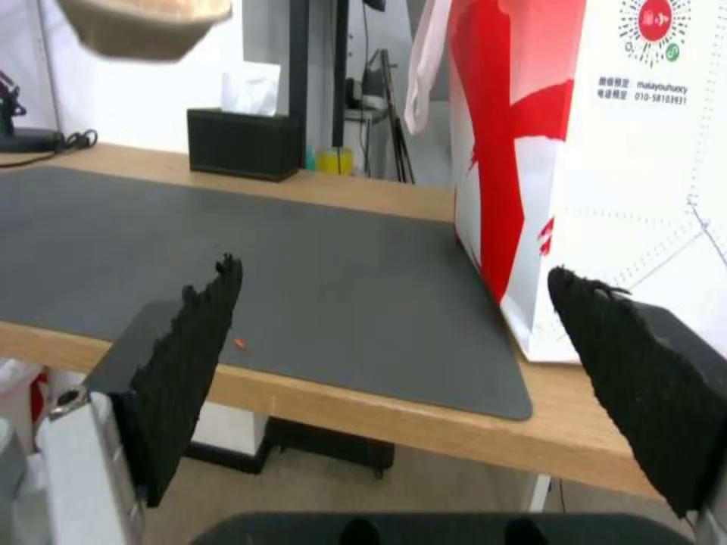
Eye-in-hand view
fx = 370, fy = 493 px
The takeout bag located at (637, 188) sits 26.1 cm from the camera.
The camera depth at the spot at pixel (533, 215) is 28.0 cm.
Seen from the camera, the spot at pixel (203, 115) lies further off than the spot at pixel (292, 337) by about 42.4 cm.
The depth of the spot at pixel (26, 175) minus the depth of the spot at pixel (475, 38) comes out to 30.9 cm.
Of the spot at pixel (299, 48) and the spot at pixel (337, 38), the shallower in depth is the spot at pixel (299, 48).
